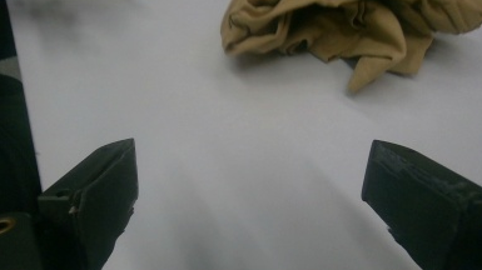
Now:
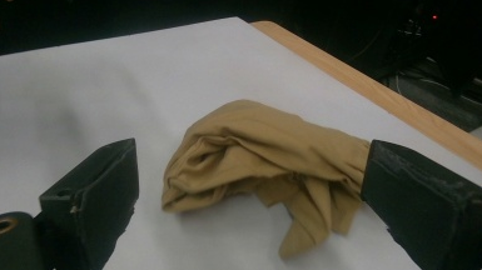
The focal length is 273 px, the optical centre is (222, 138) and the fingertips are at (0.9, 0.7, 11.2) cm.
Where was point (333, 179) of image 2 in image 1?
out of view
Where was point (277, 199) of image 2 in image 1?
[336, 52]
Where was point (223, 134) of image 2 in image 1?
out of view
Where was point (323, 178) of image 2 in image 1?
out of view
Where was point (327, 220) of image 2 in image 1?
[402, 42]
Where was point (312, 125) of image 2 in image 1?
out of view
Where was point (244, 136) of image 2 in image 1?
out of view
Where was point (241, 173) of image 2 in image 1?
out of view
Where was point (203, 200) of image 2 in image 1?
[266, 36]
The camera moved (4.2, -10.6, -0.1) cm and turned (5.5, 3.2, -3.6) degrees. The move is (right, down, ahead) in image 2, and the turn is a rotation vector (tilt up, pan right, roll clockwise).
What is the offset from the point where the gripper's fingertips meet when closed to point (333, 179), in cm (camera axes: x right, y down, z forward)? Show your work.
Match in image 1: out of view, so can't triangulate
Depth ~ 21.5 cm
Right of the camera = (x - centre x) * depth / focal length = (333 - 222) * 21.5 / 273 = 8.7 cm
Down from the camera = (y - centre y) * depth / focal length = (179 - 138) * 21.5 / 273 = 3.2 cm
Offset = (right, down, depth) - fingertips = (8.7, 3.2, 21.5) - (0.9, 0.7, 11.2) = (7.8, 2.5, 10.3) cm
Between the fingers? no
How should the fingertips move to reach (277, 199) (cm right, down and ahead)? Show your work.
Match in image 1: (336, 52)
Lens distortion: small
Without the rotation = (336, 52) rotated by (-5.5, -3.2, 3.6) degrees = (320, 88)
Parallax in y = 88 - 199 = -111 px
Pixels from centre = 88 - 138 = -50 px
Depth = (focal length * move down - pixels from centre * move ahead) / parallax = (273 * (-10.6) - (-50) * (-0.1)) / (-111) = (-2893.8 - 5) / (-111) = -2898.8 / (-111) = 26.1 cm
Right of the camera = (x - centre x) * depth / focal length = (277 - 222) * 26.1 / 273 = 5.3 cm
Down from the camera = (y - centre y) * depth / focal length = (199 - 138) * 26.1 / 273 = 5.8 cm
Offset = (right, down, depth) - fingertips = (5.3, 5.8, 26.1) - (0.9, 0.7, 11.2) = (4.4, 5.1, 14.9) cm
Between the fingers? no
